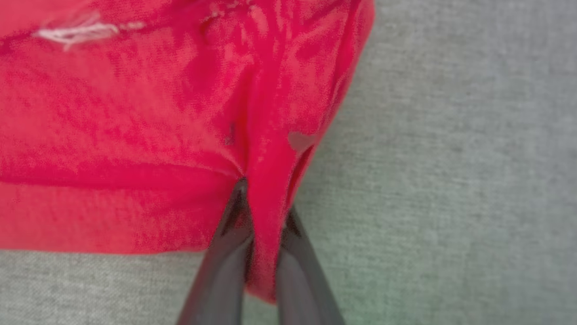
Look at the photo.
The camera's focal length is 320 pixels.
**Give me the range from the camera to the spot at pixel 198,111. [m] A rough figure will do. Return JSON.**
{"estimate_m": 0.09}

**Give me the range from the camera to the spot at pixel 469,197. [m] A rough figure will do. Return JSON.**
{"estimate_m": 0.11}

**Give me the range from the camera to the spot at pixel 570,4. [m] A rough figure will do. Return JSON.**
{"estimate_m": 0.11}

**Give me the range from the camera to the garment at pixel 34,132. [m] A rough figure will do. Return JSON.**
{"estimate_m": 0.08}

